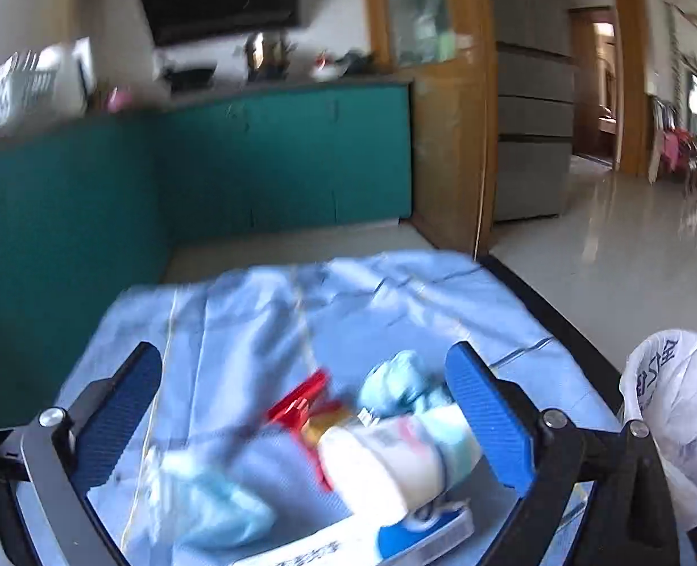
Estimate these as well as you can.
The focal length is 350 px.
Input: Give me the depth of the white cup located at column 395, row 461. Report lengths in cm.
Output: 16.3
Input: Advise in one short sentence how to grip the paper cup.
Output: Close the jaws gently around its sides so that the thin wall isn't crushed.
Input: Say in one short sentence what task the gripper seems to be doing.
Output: It seems to be clearing up discarded items, probably to put them in the bag on the right.
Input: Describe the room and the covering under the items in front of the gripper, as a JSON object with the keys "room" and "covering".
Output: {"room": "kitchen", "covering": "blue cloth"}
